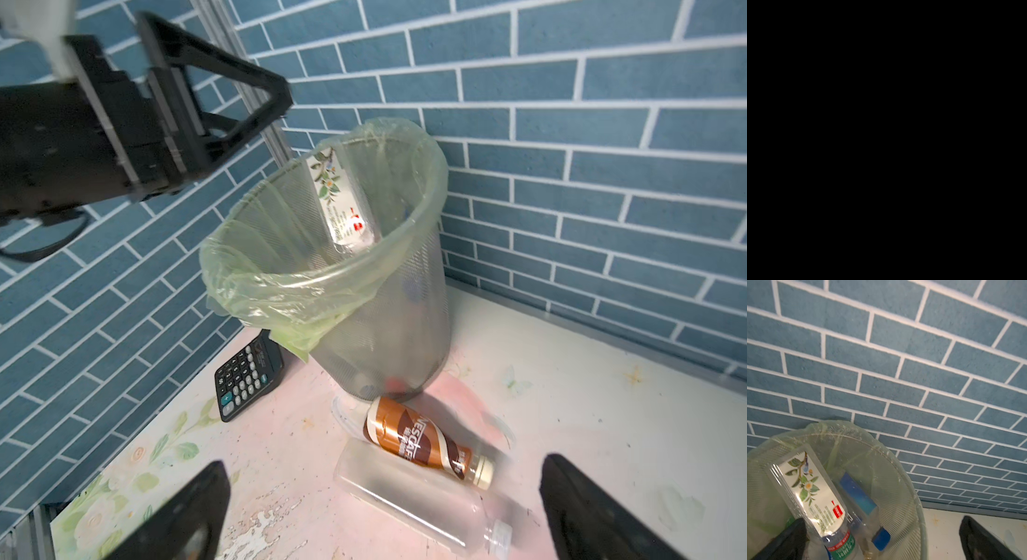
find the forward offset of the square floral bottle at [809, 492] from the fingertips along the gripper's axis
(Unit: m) 0.102 metres more.
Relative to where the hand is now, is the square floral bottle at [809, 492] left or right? Left for the square floral bottle at [809, 492].
